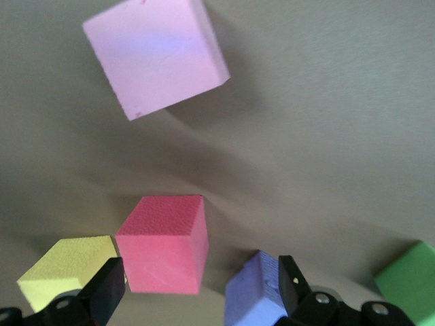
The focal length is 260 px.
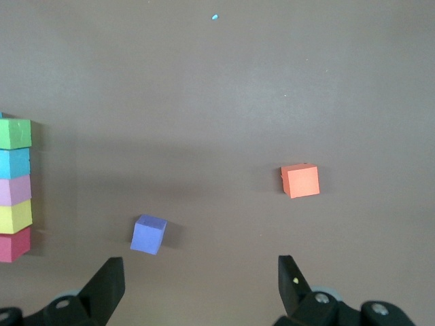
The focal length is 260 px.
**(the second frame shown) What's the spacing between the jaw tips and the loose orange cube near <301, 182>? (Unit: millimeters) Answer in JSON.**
{"result_mm": 421}

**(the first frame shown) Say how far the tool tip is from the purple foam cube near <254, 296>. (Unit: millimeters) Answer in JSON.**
{"result_mm": 87}

